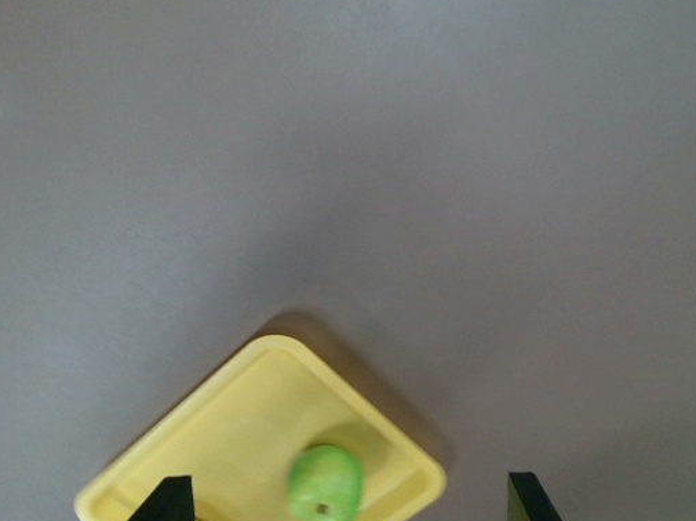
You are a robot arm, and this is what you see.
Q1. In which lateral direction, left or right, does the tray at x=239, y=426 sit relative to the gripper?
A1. Left

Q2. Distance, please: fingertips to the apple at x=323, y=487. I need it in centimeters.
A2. 38.4 centimeters

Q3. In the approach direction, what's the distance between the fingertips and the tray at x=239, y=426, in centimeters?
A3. 39.2 centimeters

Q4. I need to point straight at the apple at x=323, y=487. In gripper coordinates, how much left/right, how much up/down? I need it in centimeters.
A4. 4.8 centimeters to the left and 17.3 centimeters down

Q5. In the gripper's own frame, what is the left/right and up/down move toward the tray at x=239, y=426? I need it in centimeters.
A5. 14.2 centimeters to the left and 13.1 centimeters down

